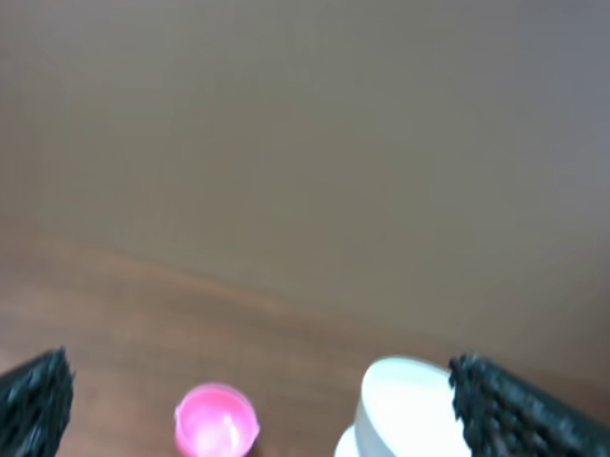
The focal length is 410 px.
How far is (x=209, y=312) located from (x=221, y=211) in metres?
0.16

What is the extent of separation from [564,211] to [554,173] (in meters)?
0.07

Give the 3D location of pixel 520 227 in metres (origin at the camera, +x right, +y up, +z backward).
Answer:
(0.346, 0.001, -0.692)

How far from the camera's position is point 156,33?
0.55 m

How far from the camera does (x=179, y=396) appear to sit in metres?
0.42

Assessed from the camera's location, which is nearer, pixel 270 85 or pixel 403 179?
pixel 270 85

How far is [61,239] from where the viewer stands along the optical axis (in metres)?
0.62

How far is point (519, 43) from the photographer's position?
0.60m

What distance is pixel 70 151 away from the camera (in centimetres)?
58.8

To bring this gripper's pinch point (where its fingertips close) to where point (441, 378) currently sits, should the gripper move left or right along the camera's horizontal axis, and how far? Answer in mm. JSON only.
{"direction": "right", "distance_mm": 154}

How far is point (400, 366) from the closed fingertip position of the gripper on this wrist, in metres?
0.39

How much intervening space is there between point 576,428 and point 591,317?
84.4cm

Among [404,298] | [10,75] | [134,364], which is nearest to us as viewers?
[134,364]

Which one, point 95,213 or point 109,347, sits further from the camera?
point 95,213

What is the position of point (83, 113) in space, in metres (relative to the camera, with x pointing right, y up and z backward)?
(-0.321, 0.167, -0.572)

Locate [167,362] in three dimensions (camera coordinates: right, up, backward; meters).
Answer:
(-0.159, -0.154, -0.462)

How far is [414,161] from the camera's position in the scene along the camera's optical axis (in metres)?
0.64

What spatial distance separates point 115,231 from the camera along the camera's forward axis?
633mm

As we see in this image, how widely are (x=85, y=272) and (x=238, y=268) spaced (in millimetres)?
229

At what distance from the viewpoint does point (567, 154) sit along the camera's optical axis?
657 mm

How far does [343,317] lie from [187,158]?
0.37m

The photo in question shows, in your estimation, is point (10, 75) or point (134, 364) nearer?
point (134, 364)

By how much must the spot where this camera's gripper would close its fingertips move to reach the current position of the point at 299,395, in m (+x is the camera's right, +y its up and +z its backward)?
(0.001, -0.167, -0.401)

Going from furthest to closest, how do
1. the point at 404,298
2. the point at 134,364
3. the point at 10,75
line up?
1. the point at 404,298
2. the point at 10,75
3. the point at 134,364

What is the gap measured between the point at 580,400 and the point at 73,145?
93.9cm

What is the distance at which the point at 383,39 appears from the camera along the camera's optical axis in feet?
1.90

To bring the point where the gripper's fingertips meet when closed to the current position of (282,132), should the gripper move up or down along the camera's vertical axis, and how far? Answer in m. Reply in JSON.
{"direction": "up", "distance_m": 0.175}
